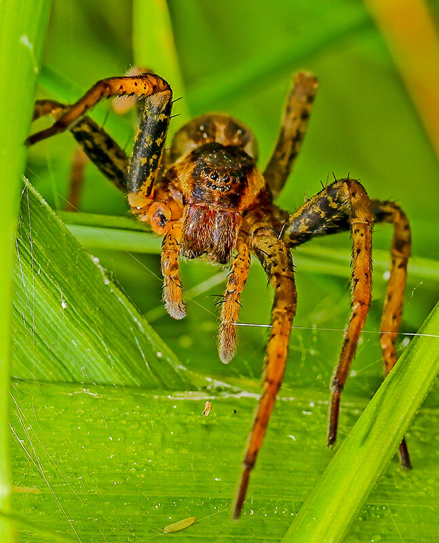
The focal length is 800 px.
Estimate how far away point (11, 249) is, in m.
0.04
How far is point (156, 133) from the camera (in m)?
0.05
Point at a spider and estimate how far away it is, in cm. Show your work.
Location: (241, 220)
Edges: (102, 81), (407, 465)
Size in the image = √((407 − 102)² + (465 − 81)²) = 490 px
Physical size ≈ 3.0 cm
Distance = focal length × physical size / size in the image = 800 × 3.0 / 490 = 4.9 cm
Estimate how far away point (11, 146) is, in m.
0.04
